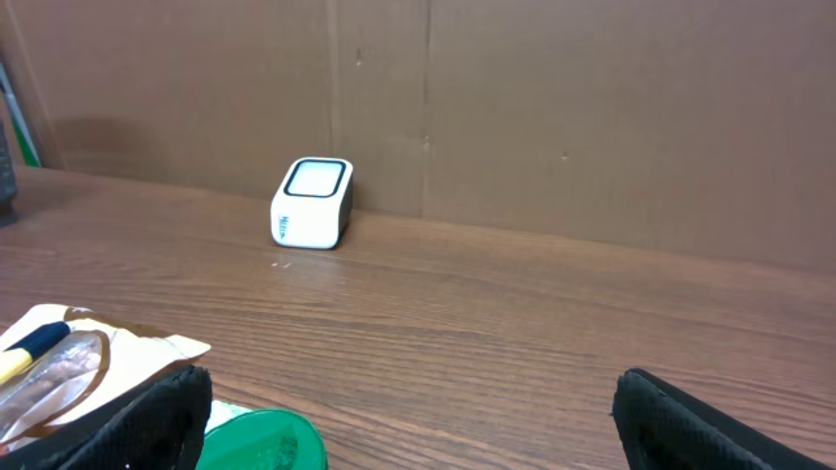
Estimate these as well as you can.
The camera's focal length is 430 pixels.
What is the remaining forward travel for the fingers to reach the green-lidded tub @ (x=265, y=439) (millimetres)? Digits only.
68
quick check: the green-lidded tub left or right of the tool tip
left
Using the camera on my hand, how far up or down is the green-lidded tub from where I point (millimetres)?
100 down
